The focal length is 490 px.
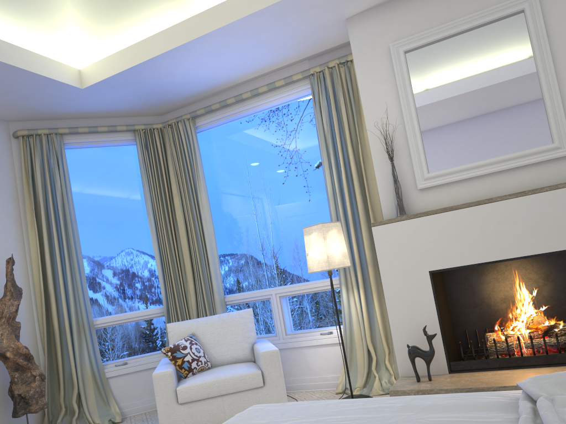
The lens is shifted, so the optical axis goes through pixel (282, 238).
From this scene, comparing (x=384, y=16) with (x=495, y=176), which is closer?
(x=495, y=176)

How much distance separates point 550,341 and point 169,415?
227cm

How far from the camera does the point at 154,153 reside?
4.28 meters

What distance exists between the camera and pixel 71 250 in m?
3.91

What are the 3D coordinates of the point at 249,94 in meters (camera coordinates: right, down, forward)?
(-0.27, -1.15, 3.90)

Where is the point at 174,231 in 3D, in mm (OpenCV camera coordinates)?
(-946, -58, 4283)

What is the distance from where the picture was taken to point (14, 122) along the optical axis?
156 inches

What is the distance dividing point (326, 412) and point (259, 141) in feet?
9.92

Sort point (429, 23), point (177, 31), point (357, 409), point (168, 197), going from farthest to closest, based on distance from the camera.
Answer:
point (168, 197)
point (177, 31)
point (429, 23)
point (357, 409)

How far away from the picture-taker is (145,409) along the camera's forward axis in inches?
157

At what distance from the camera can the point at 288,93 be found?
383 cm

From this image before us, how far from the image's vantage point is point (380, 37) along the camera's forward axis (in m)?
3.13

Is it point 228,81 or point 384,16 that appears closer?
point 384,16

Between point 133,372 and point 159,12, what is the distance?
2.75 m

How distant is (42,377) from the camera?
348 centimetres

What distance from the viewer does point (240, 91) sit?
13.2 feet

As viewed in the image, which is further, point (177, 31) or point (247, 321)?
point (247, 321)

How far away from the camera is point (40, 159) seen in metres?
3.93

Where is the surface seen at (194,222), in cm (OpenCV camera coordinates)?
(-76, -13, 420)

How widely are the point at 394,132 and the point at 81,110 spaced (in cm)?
252

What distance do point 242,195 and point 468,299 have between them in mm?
1955

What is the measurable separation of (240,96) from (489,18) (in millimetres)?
1903

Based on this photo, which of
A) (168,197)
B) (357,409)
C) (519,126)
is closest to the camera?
(357,409)
